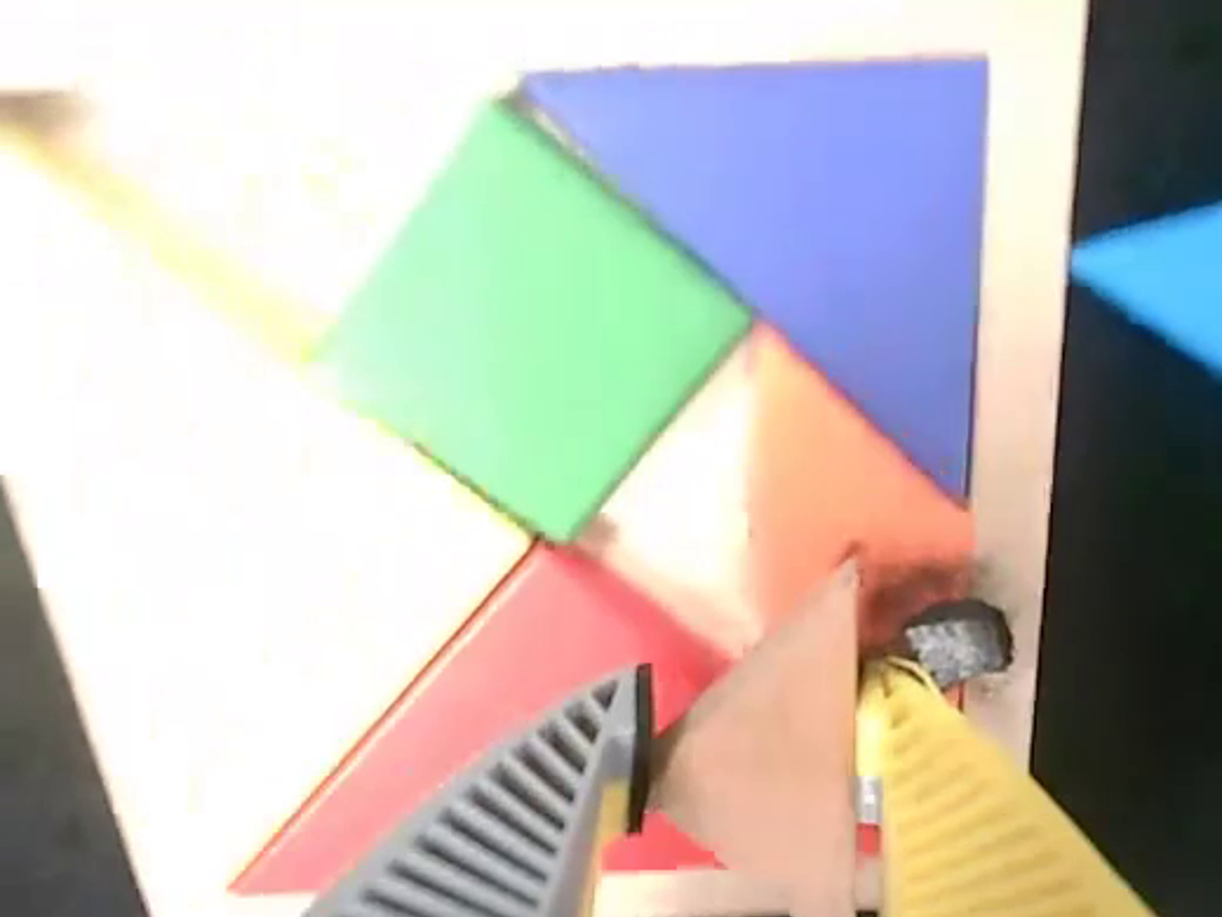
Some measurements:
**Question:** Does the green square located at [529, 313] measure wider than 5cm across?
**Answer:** No.

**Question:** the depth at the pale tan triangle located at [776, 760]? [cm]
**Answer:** It's about 10.8cm away.

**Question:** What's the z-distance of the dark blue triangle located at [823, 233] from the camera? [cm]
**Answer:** The camera is 11.2cm from the dark blue triangle located at [823, 233].

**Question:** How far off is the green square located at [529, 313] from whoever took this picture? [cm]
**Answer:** It's roughly 11.9cm from the lens.

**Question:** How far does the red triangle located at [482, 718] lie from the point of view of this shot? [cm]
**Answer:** Depth: 13.6cm.

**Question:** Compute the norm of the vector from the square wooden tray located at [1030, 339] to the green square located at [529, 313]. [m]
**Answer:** Straight line: 0.055m.

